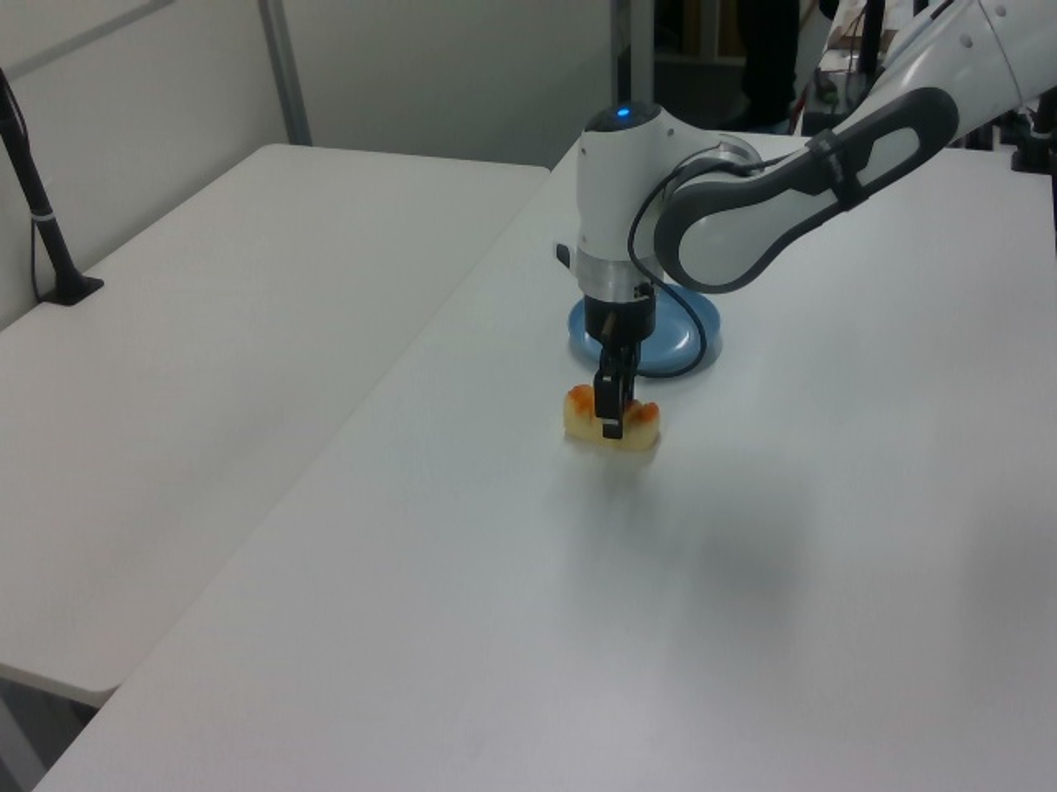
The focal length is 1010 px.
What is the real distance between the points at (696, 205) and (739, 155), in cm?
10.0
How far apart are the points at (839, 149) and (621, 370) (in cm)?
32.6
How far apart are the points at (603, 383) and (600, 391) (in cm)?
1.2
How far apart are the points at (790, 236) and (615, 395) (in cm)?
25.7
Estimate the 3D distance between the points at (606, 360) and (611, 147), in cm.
23.0
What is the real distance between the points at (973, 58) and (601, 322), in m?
0.401
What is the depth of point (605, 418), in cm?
104.8
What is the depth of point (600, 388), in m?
1.020
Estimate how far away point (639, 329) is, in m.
1.014
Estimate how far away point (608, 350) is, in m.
1.027
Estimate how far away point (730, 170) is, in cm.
87.4
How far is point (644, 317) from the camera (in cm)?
101.0
